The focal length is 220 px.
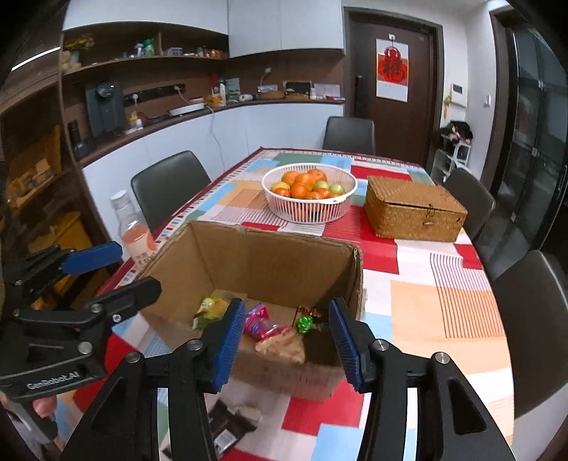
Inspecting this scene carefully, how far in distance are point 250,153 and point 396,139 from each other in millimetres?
1528

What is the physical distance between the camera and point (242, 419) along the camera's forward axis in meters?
0.197

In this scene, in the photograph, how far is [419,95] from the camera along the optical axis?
152.6 centimetres

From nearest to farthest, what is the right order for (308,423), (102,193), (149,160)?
(308,423), (102,193), (149,160)

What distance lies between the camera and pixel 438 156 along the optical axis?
1667 mm

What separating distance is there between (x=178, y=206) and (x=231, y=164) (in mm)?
1033

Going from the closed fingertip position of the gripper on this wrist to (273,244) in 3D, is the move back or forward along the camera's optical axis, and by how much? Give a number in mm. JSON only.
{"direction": "forward", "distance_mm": 138}

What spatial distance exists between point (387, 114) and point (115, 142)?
229.0 cm

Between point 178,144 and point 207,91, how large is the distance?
1.126 meters

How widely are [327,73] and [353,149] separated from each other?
0.905 m

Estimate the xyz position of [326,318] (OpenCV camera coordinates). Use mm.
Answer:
(59, 110, 309)

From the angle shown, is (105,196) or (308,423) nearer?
(308,423)

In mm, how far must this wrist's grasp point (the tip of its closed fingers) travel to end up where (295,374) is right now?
70

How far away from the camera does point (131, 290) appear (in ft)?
0.325

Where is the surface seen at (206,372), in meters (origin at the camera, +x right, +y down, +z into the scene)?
(-0.029, 0.046, 0.064)

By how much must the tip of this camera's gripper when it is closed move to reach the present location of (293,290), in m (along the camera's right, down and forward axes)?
(0.008, 0.029, 0.181)

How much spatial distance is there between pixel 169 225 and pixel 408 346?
0.620 metres

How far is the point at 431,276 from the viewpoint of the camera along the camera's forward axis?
379 millimetres

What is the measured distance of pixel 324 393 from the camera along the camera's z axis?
0.176 m

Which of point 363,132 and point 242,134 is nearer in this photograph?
point 363,132

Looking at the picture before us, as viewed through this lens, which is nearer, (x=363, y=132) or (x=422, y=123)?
(x=363, y=132)

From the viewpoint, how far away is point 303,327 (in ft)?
0.950

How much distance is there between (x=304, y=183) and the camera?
22.69 inches

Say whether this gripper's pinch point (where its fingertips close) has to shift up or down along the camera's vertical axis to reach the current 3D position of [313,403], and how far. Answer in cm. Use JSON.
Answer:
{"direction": "down", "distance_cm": 16.8}

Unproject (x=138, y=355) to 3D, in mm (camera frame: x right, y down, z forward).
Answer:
(-59, 44, 63)

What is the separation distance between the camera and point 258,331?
28.2 centimetres

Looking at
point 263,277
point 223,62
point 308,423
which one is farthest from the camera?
point 223,62
